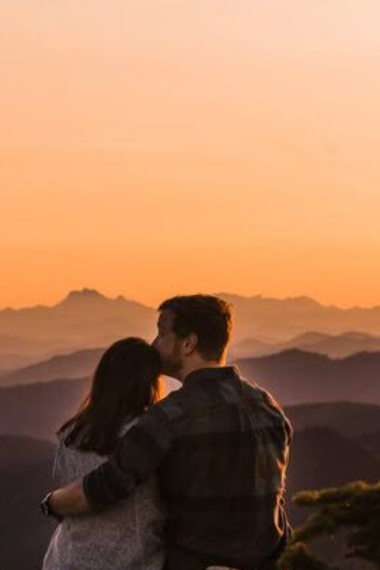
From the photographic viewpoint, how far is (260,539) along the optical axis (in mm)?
9321

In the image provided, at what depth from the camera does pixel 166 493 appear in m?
9.01

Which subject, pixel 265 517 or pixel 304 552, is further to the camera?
pixel 265 517

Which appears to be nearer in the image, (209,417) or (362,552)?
(362,552)

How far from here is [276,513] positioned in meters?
9.41

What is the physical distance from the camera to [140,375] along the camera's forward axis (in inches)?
352

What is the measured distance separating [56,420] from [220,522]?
1.51 m

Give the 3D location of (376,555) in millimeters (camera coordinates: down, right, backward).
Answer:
(991, 685, -5688)

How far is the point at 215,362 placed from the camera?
9.10m

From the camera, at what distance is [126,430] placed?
8.94 m

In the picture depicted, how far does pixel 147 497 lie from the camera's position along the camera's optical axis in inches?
353

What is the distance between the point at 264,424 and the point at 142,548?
40.0 inches

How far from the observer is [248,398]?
909cm

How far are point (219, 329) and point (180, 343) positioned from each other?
247 millimetres

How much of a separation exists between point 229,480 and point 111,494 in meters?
0.75

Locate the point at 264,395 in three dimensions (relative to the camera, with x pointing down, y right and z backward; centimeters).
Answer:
(66, 45, -926)

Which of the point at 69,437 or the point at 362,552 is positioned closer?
the point at 362,552

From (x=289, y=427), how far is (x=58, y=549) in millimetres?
1582

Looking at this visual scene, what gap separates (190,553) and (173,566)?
12cm

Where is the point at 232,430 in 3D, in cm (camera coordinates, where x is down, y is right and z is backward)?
(84, 24, -894)

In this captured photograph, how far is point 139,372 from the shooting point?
29.4 feet
